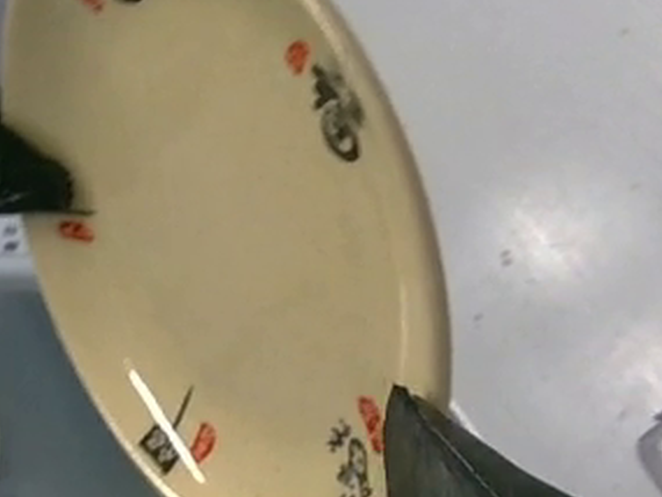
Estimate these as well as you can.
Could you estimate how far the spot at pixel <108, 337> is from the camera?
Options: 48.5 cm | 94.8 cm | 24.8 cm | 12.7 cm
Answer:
24.8 cm
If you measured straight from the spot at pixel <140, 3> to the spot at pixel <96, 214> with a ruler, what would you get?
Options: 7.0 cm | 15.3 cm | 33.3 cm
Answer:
7.0 cm
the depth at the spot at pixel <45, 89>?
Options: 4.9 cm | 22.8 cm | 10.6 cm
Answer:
22.8 cm
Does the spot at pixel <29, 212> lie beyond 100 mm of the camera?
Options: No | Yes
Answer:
Yes
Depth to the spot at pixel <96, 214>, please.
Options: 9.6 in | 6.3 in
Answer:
9.6 in
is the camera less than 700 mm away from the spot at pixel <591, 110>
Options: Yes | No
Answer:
Yes
